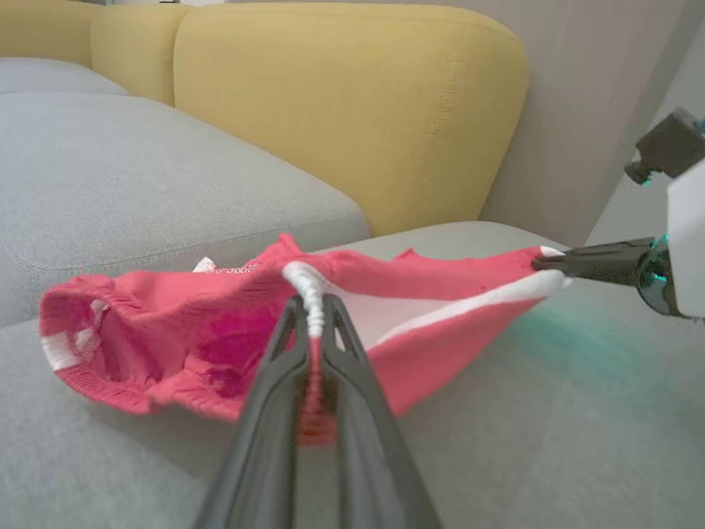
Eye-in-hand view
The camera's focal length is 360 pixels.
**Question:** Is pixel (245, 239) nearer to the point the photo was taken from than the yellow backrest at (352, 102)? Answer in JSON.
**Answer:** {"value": true}

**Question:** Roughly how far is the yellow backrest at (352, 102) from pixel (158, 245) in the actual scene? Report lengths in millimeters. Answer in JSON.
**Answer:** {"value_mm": 486}

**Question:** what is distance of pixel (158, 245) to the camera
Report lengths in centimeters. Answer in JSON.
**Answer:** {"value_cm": 40.8}

